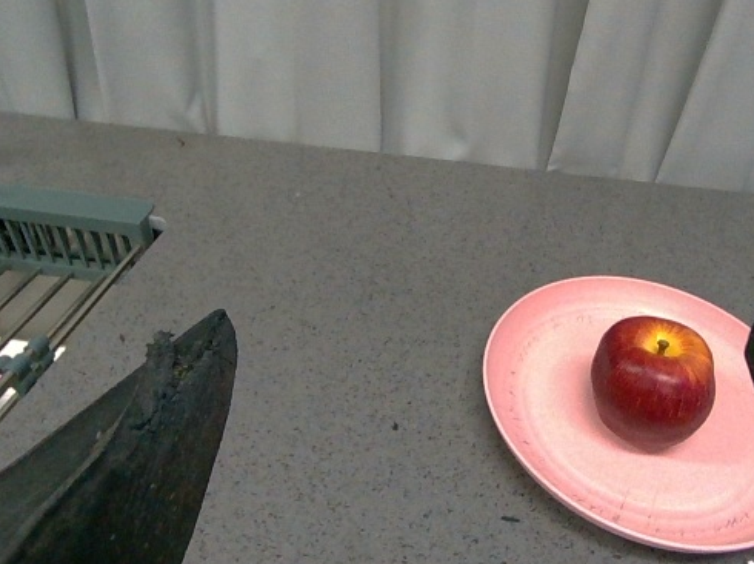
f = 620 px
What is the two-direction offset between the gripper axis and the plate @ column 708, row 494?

It's 16.5 centimetres right and 27.2 centimetres down in the gripper's frame.

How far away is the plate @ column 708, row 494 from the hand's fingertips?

roughly 35.8 centimetres

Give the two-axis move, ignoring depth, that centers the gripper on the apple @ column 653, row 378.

12.5 centimetres right and 20.0 centimetres down.

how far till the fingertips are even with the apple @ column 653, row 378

19.0 centimetres in the pointing direction.

